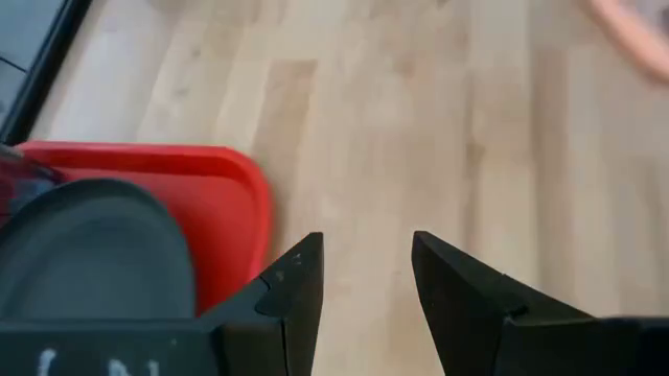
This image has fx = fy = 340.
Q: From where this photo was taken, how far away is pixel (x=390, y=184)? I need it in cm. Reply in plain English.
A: Along the camera's viewing axis, pixel (x=390, y=184) is 27.4 cm out.
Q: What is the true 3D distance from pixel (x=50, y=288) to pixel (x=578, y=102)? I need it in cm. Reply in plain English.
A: The direct distance between pixel (x=50, y=288) and pixel (x=578, y=102) works out to 48.2 cm.
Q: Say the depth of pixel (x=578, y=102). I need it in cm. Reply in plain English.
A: Along the camera's viewing axis, pixel (x=578, y=102) is 25.8 cm out.
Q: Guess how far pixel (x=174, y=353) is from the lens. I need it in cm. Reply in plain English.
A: The camera is separated from pixel (x=174, y=353) by 3.5 cm.
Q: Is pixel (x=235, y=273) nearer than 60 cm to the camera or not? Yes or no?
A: Yes.
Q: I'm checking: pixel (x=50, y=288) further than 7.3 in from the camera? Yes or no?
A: Yes.
